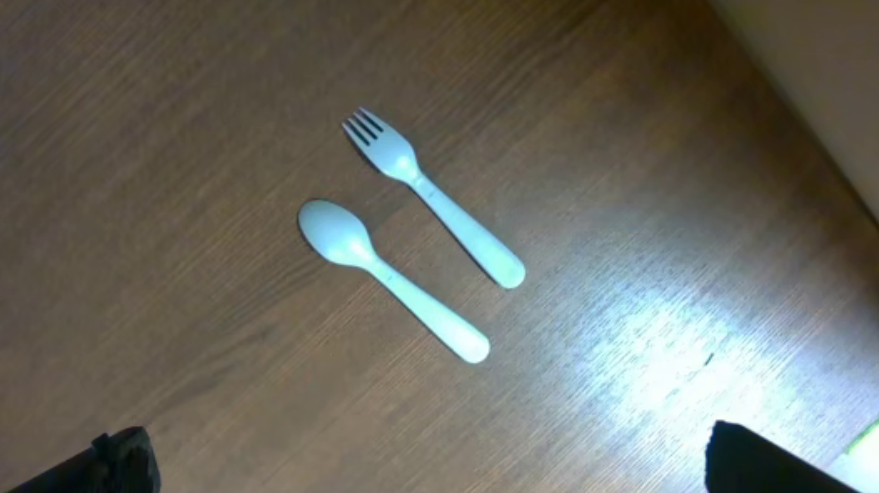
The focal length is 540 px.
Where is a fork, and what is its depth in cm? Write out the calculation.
Location: (376, 137)
Edges: (353, 116), (519, 282)
Size in pixels = sqrt((519 - 353)^2 + (282 - 116)^2) = 235 px
True size: about 15.8 cm
Distance = focal length * true size / size in pixels = 540 * 15.8 / 235 = 36.3 cm
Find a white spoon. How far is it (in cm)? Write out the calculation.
Location: (334, 230)
Edges: (303, 209), (489, 349)
Size in pixels = sqrt((489 - 303)^2 + (349 - 209)^2) = 233 px
True size: about 15.9 cm
Distance = focal length * true size / size in pixels = 540 * 15.9 / 233 = 36.8 cm
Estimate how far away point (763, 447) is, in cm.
8.1
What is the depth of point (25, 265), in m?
0.342
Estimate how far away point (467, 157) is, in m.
0.367
